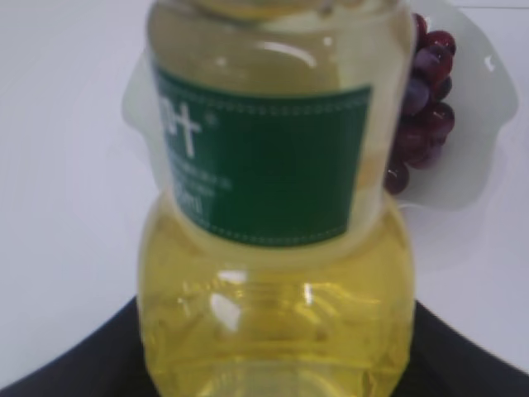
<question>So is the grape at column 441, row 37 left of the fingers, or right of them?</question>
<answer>Right</answer>
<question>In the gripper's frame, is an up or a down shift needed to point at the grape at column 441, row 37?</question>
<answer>Up</answer>
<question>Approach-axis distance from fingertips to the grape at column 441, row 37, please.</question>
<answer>12.5 cm</answer>
